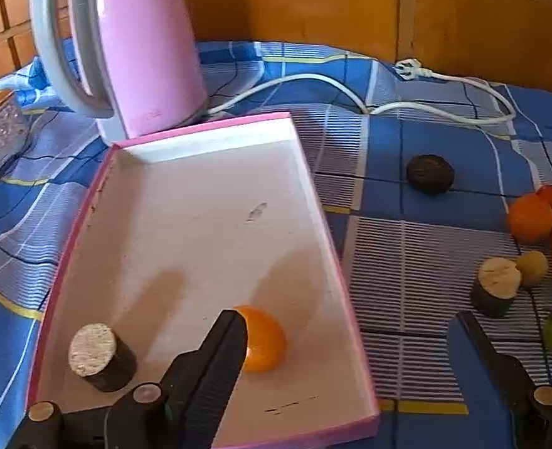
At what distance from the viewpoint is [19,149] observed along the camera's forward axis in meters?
0.479

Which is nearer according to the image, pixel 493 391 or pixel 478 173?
pixel 493 391

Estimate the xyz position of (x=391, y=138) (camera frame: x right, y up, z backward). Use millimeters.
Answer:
(112, 85, -361)

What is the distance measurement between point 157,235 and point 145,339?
9.6 centimetres

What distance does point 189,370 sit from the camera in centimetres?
8.5

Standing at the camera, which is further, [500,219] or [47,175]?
[47,175]

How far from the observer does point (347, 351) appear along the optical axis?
207 millimetres

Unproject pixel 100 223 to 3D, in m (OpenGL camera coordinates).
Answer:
(-0.154, 0.000, -0.310)

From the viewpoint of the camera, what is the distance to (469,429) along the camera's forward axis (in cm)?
16.2

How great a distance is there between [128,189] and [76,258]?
4.14 inches

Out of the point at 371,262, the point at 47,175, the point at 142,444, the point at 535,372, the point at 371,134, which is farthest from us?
the point at 47,175

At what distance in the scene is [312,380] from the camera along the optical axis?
0.198 metres

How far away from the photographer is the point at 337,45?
518 millimetres

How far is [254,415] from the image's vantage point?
18.6 cm

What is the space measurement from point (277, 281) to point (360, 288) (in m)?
0.054

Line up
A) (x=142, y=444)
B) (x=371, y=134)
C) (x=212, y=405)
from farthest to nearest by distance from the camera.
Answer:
(x=371, y=134), (x=212, y=405), (x=142, y=444)

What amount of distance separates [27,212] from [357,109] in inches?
15.82

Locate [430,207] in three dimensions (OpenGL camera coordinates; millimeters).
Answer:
(127, 14, -300)

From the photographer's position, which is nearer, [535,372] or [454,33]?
[535,372]

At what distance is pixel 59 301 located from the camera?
0.764 feet

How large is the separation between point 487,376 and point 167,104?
1.320ft

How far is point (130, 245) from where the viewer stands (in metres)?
0.296

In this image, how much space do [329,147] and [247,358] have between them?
0.244 metres
